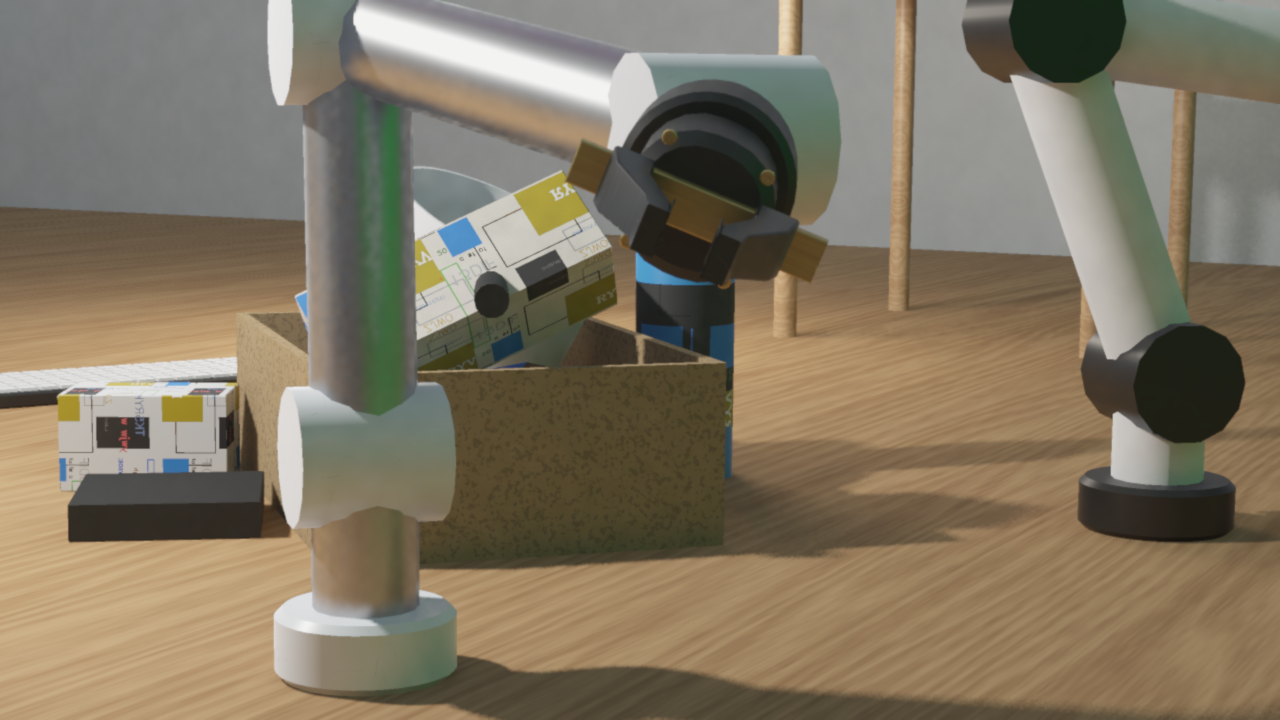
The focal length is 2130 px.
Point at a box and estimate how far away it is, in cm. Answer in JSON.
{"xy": [167, 506], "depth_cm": 138.4}
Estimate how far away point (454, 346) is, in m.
1.387
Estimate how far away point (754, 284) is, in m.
3.290
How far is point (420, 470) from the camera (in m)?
1.038
